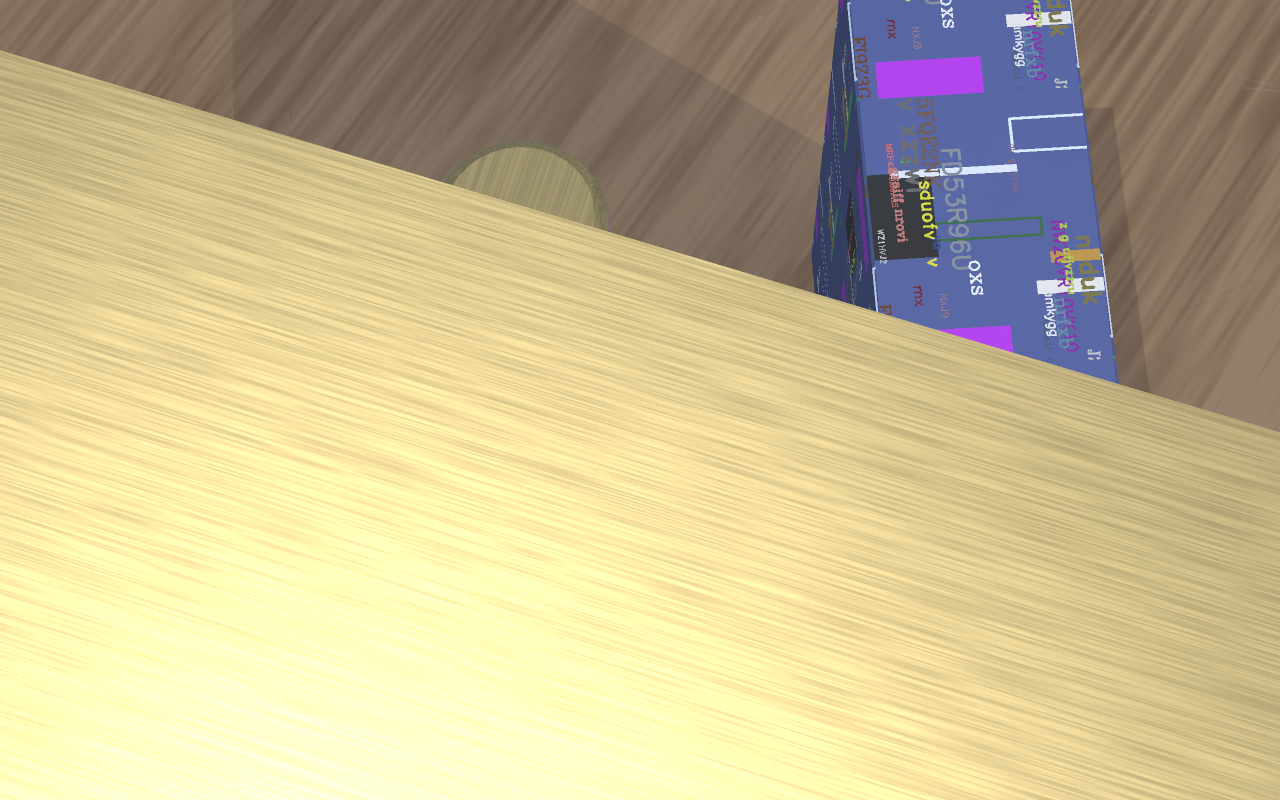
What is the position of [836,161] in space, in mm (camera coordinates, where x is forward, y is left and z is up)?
(877, -59, 72)

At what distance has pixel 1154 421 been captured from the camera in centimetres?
39.7

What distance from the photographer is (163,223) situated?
1.342ft

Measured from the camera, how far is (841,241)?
34.51 inches

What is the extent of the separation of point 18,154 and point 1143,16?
27.13 inches

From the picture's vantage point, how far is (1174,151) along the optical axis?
1021 mm

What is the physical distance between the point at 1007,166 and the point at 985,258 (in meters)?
0.028

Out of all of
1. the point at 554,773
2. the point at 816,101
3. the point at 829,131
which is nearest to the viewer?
the point at 554,773

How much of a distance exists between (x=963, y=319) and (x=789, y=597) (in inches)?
15.51

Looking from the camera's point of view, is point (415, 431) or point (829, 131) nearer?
point (415, 431)

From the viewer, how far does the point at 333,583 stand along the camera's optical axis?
390 millimetres

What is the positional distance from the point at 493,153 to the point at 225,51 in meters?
0.200

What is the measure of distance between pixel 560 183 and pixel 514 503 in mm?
485

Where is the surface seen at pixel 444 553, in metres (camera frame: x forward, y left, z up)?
(0.392, 0.026, -0.021)

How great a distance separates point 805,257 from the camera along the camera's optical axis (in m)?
1.009

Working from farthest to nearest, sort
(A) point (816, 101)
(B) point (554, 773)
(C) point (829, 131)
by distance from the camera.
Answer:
1. (A) point (816, 101)
2. (C) point (829, 131)
3. (B) point (554, 773)

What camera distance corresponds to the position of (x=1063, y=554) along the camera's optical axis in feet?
1.281

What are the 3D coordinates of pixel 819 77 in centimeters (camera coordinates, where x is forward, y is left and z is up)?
(103.3, -6.4, 11.5)

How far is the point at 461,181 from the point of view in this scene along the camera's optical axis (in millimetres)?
873

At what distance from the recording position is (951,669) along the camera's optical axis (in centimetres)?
38.5

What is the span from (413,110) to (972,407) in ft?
2.142
